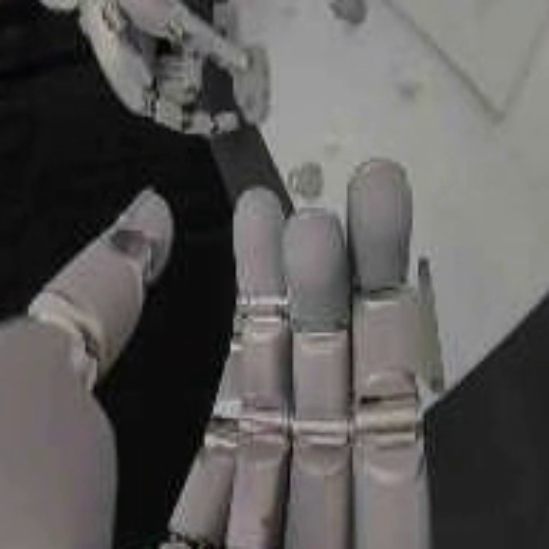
In this image, the depth of the surface at <425, 44> is roughly 18.6 cm.
The picture puts the surface at <365, 72> at a depth of 23.3 cm.
Measured from the camera, the surface at <445, 314> is 20.7 cm away.
From the camera, the surface at <345, 81> is more distant than the surface at <465, 228> by 6.8 cm.
In camera coordinates, the surface at <465, 322> has a depth of 19.4 cm.
The camera sees the surface at <462, 322> at a depth of 19.6 cm.
